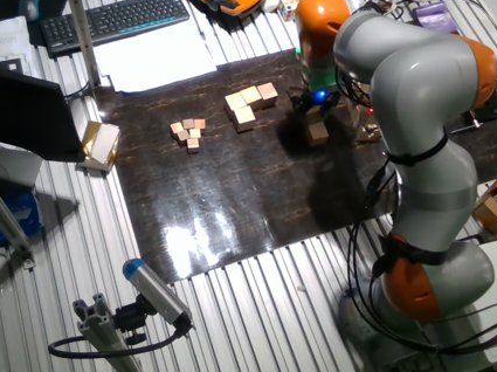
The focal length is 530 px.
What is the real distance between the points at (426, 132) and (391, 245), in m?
0.24
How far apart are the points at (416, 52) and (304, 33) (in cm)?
38.7
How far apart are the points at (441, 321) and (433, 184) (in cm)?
26.4
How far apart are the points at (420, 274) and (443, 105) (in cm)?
30.4
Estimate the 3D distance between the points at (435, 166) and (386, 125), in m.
0.11
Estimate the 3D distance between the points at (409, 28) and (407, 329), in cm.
55.6
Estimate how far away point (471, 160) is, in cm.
91.4
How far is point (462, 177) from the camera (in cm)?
89.4
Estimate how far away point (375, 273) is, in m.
1.02
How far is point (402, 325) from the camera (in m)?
0.98
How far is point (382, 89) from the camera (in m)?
0.86
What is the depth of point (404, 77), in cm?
83.3
